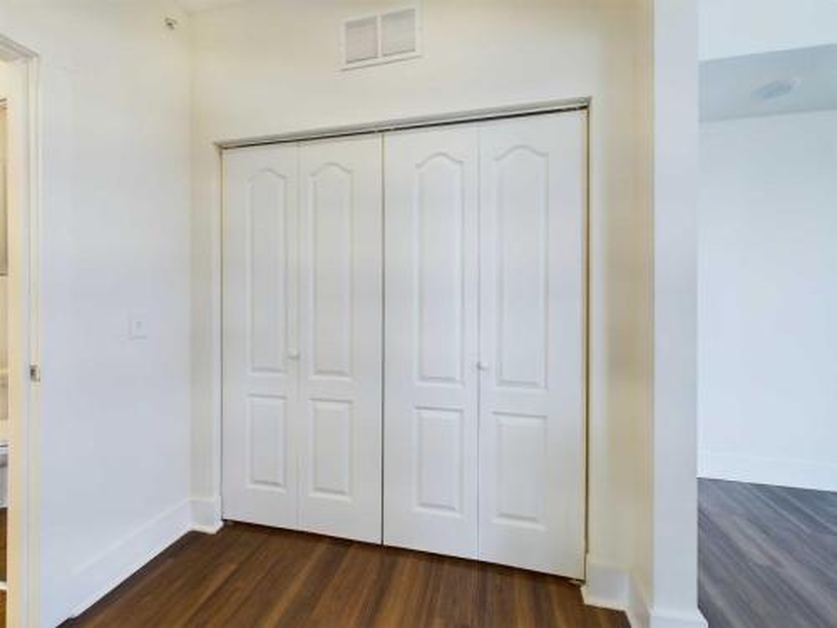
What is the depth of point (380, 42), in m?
1.823
